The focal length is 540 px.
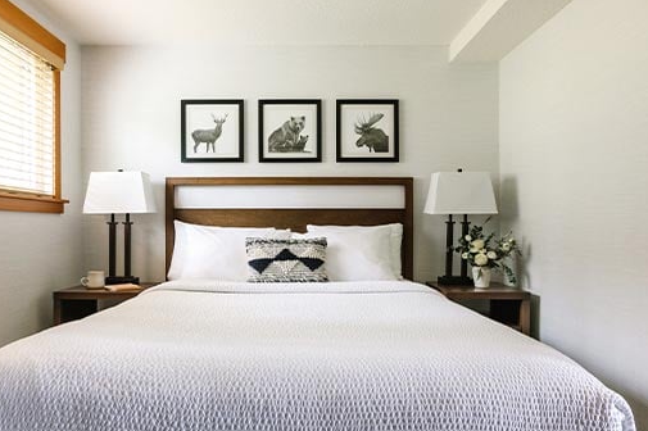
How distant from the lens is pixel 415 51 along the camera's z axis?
3971 millimetres

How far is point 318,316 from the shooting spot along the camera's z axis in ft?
6.90

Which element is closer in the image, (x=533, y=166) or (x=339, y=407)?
(x=339, y=407)

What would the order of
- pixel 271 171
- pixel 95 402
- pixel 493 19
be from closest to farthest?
pixel 95 402
pixel 493 19
pixel 271 171

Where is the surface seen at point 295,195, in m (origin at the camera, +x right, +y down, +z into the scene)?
(-0.21, -0.14, 3.87)

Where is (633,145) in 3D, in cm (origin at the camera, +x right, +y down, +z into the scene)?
(132, -29, 246)

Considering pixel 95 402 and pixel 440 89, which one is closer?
pixel 95 402

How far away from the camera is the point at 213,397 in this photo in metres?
1.29

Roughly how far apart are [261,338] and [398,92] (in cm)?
270

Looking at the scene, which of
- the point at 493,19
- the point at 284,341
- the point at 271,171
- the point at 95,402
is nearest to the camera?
the point at 95,402

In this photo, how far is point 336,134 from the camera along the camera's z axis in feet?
12.8

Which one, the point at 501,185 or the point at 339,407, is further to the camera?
the point at 501,185

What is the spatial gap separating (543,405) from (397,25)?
2.77m

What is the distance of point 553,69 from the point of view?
3256 mm

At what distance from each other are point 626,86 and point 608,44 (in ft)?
0.91

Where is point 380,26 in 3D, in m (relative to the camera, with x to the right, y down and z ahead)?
(0.35, -1.20, 3.58)

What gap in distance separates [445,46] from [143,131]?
223 centimetres

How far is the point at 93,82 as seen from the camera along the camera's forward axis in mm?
3790

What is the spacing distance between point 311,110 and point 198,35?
917mm

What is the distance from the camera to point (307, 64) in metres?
3.90

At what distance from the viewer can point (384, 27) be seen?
3.60 metres

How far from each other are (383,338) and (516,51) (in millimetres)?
2743

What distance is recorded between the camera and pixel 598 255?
2.72m
